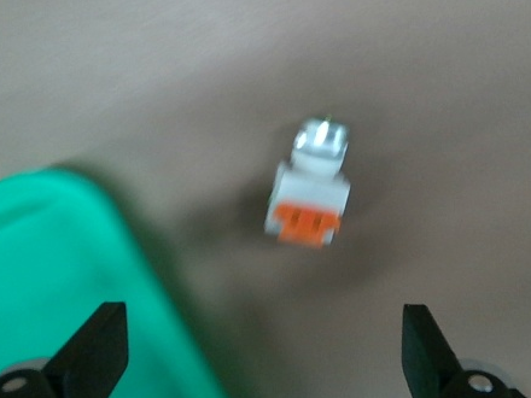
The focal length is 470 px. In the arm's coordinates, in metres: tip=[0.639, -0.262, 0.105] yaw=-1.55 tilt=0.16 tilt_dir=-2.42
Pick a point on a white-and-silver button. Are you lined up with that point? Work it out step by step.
White-and-silver button: pixel (310, 187)
Spot straight below the gripper: (258, 204)
Gap right in the image ≈ 0.027 m
Gap up in the image ≈ 0.017 m
Image right, in the arm's axes = (cos(yaw), sin(yaw)) = (cos(-1.55), sin(-1.55)) = (0.021, -1.000)
Image up, in the arm's axes = (-sin(yaw), cos(yaw)) = (1.000, 0.021)
Move = gap right × image right + gap up × image up = 0.027 × (0.021, -1.000) + 0.017 × (1.000, 0.021) = (0.018, -0.027) m
Target = tip + move = (0.639, -0.262) + (0.018, -0.027) = (0.657, -0.289) m
Distance to move = √(0.018² + (-0.027)²) = 0.032 m
Lined up (within 0.02 m)? 0.032 ≥ 0.02, so no
